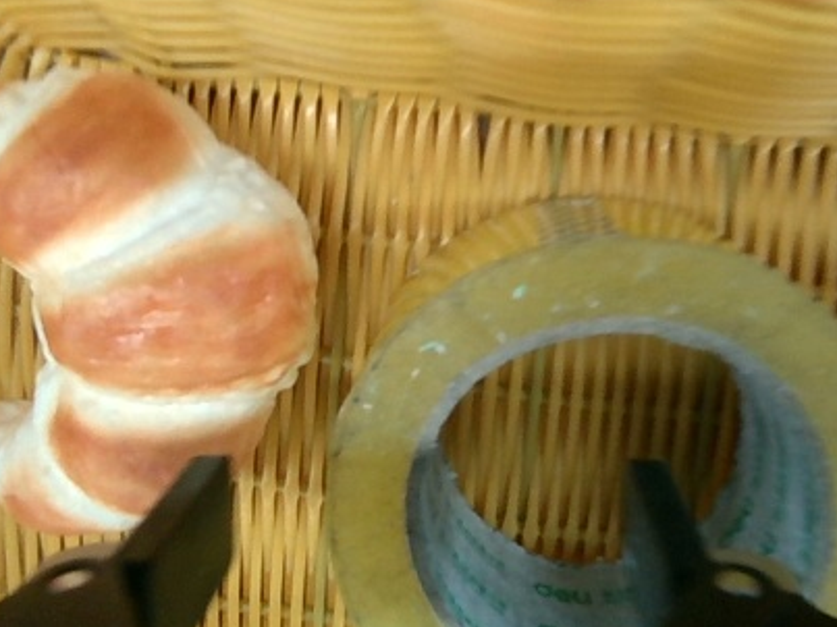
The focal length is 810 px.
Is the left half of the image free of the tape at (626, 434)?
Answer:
yes
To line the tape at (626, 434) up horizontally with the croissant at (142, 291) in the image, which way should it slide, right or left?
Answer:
left
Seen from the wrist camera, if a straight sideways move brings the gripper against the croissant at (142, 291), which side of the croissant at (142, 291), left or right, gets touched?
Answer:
right
